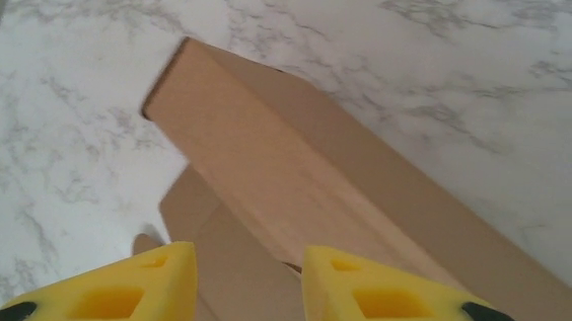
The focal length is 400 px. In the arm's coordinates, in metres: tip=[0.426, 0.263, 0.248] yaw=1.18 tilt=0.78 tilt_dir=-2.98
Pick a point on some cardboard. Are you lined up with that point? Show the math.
Cardboard: at (304, 175)
Spot straight below the gripper: (337, 235)
Gap right in the image ≈ -0.013 m
Gap up in the image ≈ 0.024 m
Image right, in the arm's axes = (cos(yaw), sin(yaw)) = (cos(1.18), sin(1.18)) = (0.381, 0.925)
Image up, in the arm's axes = (-sin(yaw), cos(yaw)) = (-0.925, 0.381)
Move = gap right × image right + gap up × image up = -0.013 × (0.381, 0.925) + 0.024 × (-0.925, 0.381) = (-0.027, -0.003) m
Goal = tip + move = (0.426, 0.263) + (-0.027, -0.003) = (0.399, 0.260) m
Length of the move = √((-0.027)² + (-0.003)²) = 0.027 m
Lined up (within 0.02 m)? 0.027 ≥ 0.02, so no
